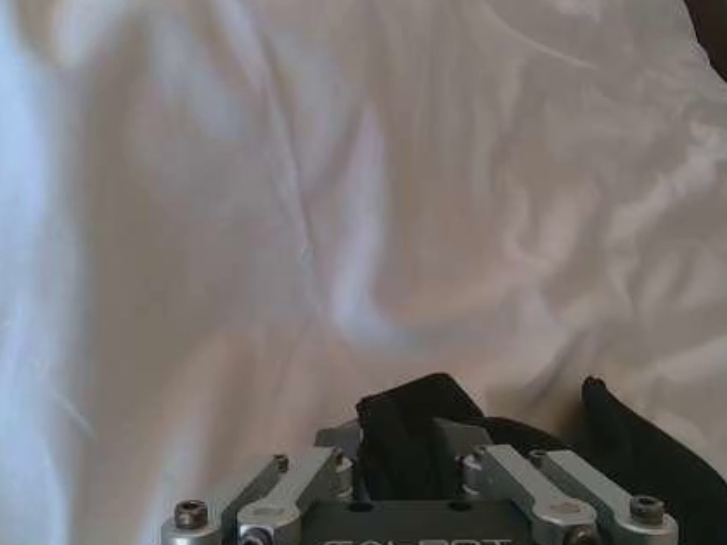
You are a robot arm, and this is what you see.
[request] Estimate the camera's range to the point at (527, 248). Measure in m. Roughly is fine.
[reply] about 0.39 m
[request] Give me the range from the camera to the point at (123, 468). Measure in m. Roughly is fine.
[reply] about 0.18 m
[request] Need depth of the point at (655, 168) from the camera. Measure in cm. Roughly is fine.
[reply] about 66 cm
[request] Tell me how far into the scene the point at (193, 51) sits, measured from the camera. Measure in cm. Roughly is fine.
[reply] about 22 cm
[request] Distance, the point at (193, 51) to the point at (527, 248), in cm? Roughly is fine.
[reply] about 23 cm
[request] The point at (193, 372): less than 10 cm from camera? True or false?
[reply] false
